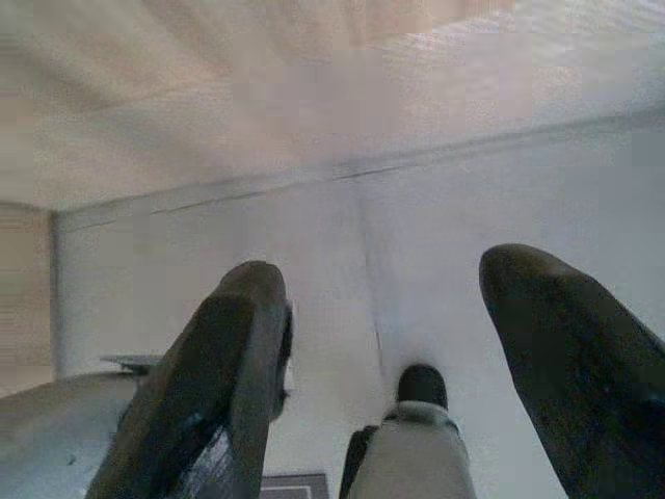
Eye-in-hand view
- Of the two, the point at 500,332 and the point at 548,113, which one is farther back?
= point at 548,113
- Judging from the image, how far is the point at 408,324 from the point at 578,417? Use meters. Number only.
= 0.568
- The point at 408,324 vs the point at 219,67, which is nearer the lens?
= point at 219,67
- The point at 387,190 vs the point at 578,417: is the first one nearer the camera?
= No
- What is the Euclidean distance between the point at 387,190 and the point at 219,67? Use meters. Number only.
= 0.312
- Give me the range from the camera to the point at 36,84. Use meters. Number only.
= 0.404
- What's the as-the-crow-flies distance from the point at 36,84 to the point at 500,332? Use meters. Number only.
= 0.479
